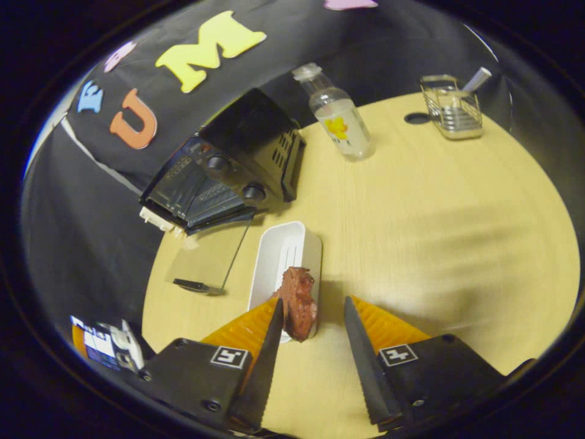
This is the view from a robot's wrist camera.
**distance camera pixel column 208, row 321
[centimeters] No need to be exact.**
Approximately 29 centimeters

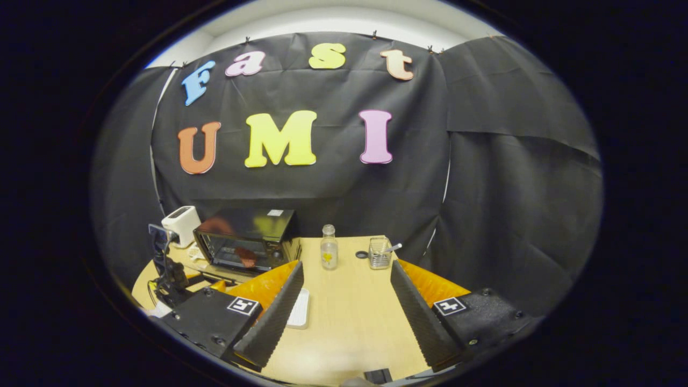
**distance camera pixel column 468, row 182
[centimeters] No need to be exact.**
Approximately 68 centimeters

